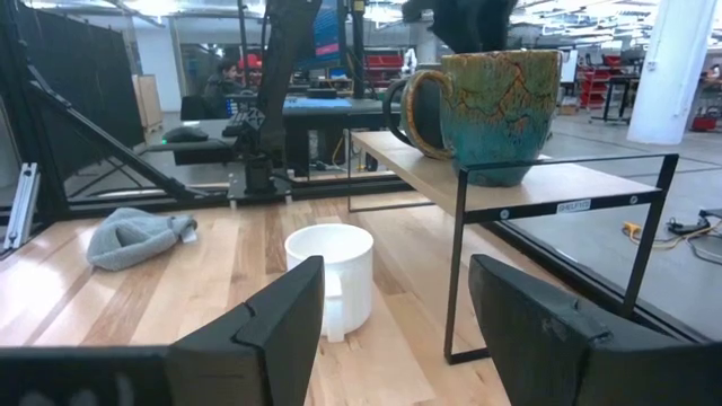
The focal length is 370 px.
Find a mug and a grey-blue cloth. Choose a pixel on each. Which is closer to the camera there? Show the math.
Mug: at (498, 85), depth ≈ 28.8 cm
Grey-blue cloth: at (137, 235), depth ≈ 51.4 cm
Compare the depths: 28.8 < 51.4
Closer: mug
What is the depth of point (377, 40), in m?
4.386
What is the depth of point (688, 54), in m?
3.890
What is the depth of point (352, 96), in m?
1.613
